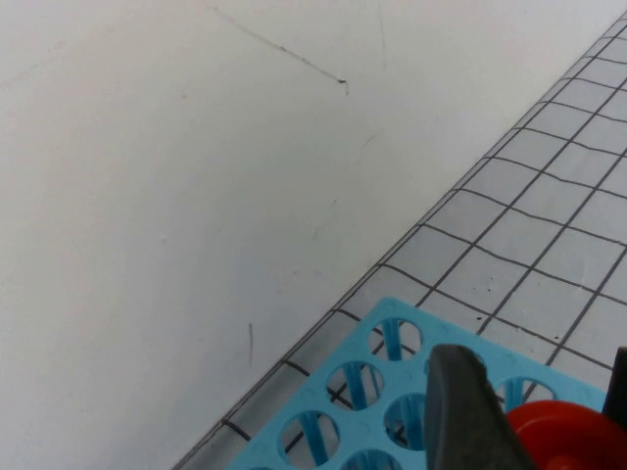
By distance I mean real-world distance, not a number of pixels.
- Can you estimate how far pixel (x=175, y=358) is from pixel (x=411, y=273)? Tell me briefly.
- 0.179 m
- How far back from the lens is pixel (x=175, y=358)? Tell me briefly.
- Close to 0.315 m.
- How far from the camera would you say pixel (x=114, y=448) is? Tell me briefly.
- 0.302 m or so.
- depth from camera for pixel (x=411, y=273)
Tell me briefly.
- Its depth is about 0.418 m.
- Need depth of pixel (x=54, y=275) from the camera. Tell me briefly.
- The depth is 0.247 m.
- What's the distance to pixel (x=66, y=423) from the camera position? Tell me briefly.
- I'd say 0.276 m.
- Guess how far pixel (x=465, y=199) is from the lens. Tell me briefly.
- About 0.479 m from the camera.
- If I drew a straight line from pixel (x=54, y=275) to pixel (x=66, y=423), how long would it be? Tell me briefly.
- Around 0.076 m, point to point.
